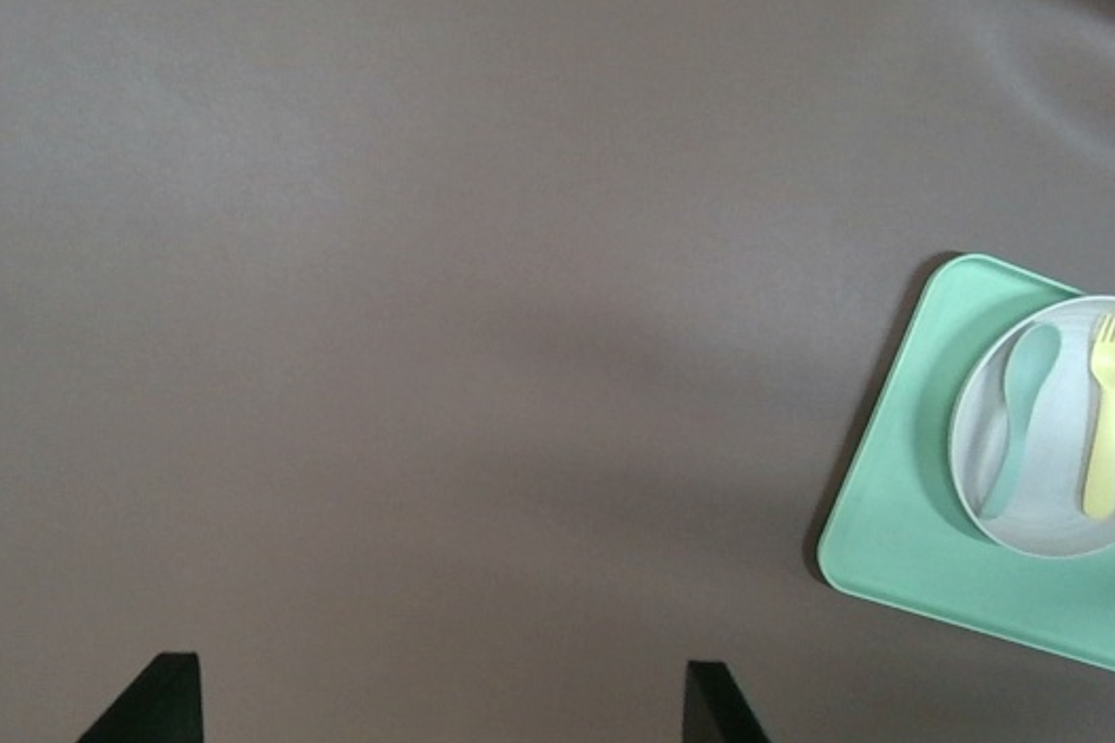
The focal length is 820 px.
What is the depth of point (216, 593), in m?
0.579
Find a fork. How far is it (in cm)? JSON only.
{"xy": [1111, 346], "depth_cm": 59.1}
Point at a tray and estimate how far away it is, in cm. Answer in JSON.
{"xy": [900, 545], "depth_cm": 62.2}
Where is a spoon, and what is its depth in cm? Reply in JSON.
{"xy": [1035, 350], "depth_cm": 58.8}
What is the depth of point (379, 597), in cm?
59.1
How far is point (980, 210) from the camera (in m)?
0.581
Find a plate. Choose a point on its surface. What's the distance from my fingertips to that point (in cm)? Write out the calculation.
Where the fingertips would meet: pixel (443, 706), depth: about 16.4 cm
Plate: pixel (1042, 523), depth: about 61.8 cm
Forward = object depth - fingertip depth = 61.8 - 16.4 = 45.4 cm
Right of the fingertips: about 42.6 cm
Down from the fingertips: about 3.5 cm
Straight-line distance = sqrt(forward^2 + right^2 + down^2) = sqrt(45.4^2 + 42.6^2 + 3.5^2) = 62.4 cm
